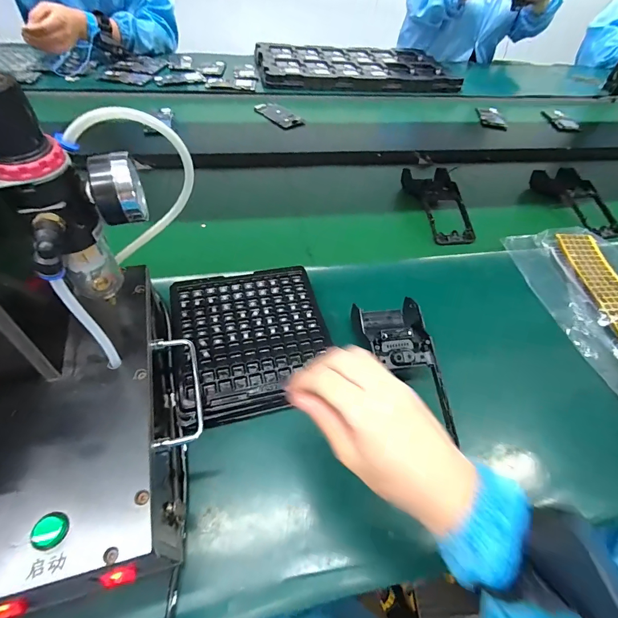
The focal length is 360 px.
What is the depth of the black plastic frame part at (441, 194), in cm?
63.5
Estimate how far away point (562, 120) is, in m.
0.983
